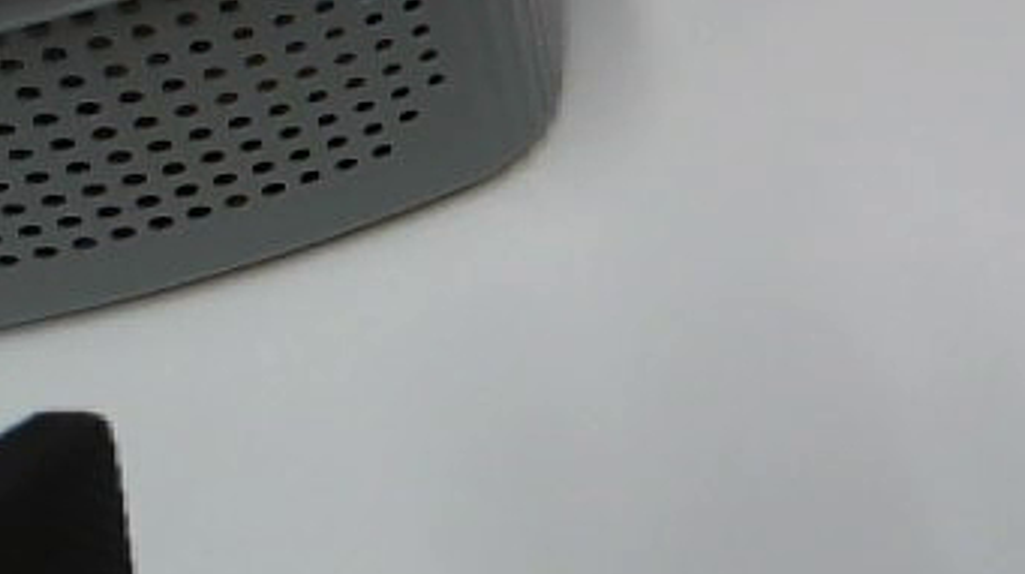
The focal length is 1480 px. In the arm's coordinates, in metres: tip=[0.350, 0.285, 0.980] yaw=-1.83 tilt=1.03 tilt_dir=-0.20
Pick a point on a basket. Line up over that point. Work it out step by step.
Basket: pixel (148, 115)
Where the gripper would land: below the image
Error right in the image ~ -0.155 m
Error up in the image ~ 0.184 m
Image right, in the arm's axes = (cos(yaw), sin(yaw)) = (cos(-1.83), sin(-1.83)) = (-0.256, -0.967)
Image up, in the arm's axes = (-sin(yaw), cos(yaw)) = (0.967, -0.256)
Move = error right * image right + error up * image up = -0.155 * (-0.256, -0.967) + 0.184 * (0.967, -0.256) = (0.218, 0.103) m
Goal = tip + move = (0.350, 0.285) + (0.218, 0.103) = (0.568, 0.388) m
Length of the move = sqrt(0.218**2 + 0.103**2) = 0.241 m
Lined up before moving (within 0.02 m)? 0.241 >= 0.02, so no
